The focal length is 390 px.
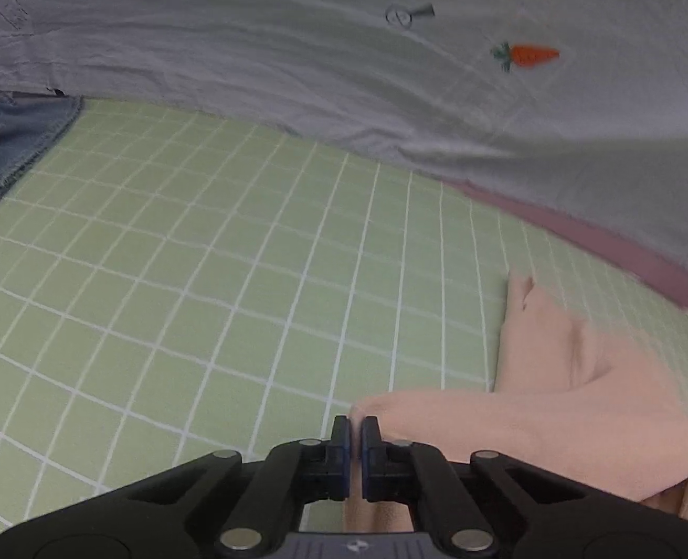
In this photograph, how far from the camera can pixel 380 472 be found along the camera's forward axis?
90 millimetres

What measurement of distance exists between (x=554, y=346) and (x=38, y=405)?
39.2 cm

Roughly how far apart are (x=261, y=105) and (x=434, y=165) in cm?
21.9

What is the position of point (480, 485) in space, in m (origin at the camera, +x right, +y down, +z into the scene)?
(0.032, 0.047, 0.078)

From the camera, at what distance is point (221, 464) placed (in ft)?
0.264

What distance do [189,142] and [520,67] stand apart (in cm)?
36.2

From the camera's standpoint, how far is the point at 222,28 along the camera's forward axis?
38.3cm

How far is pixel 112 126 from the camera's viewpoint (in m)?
0.381

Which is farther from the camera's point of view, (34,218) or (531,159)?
(531,159)

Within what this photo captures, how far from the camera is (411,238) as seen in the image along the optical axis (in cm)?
36.3

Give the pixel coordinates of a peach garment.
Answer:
[583,413]

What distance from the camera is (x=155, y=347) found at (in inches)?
8.71

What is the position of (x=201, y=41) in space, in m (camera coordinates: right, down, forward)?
(-0.174, -0.300, 0.397)

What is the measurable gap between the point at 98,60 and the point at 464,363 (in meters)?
0.586

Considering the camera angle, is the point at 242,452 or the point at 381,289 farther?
the point at 381,289

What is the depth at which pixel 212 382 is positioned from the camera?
8.56 inches

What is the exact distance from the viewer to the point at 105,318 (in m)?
0.224

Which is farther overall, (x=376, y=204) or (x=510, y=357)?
(x=376, y=204)

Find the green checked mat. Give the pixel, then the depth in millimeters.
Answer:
[200,266], 274 millimeters
